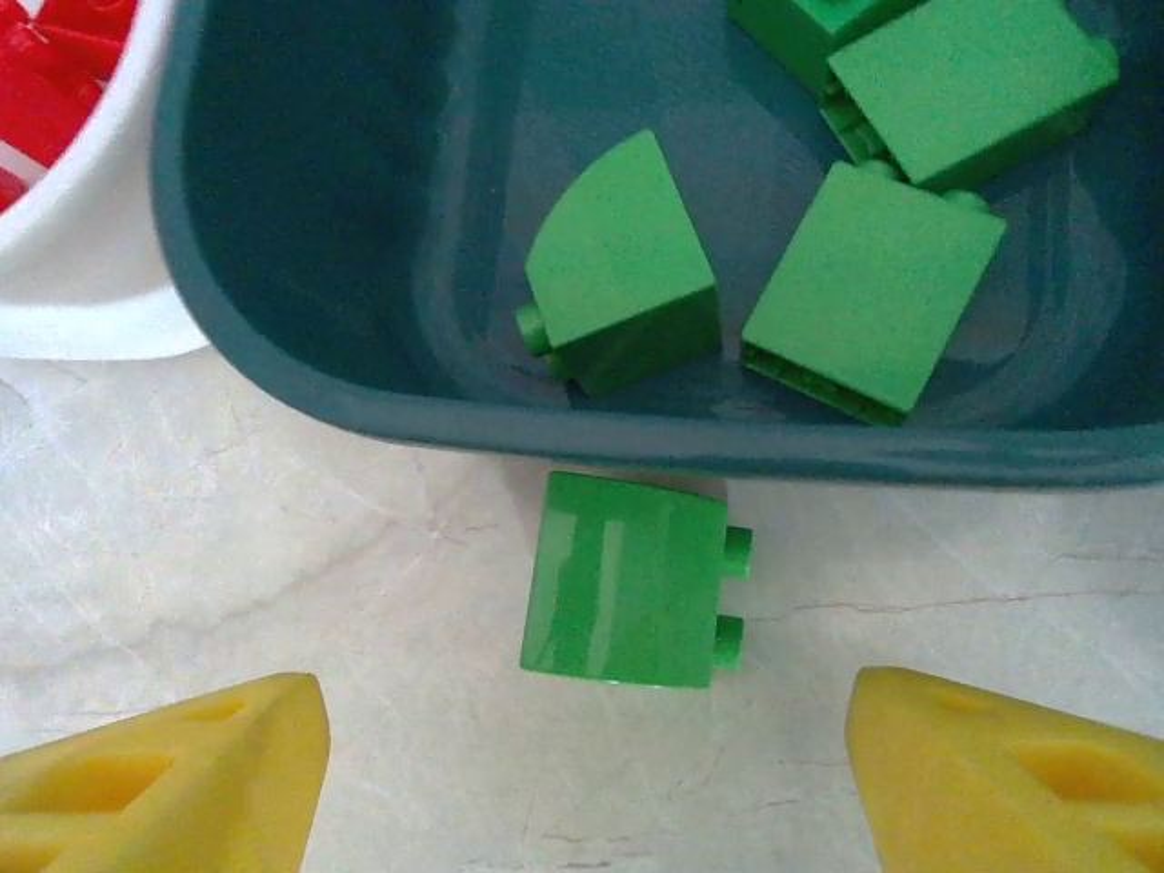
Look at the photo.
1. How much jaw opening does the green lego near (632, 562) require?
around 3 cm
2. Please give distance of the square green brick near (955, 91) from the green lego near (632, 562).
around 10 cm
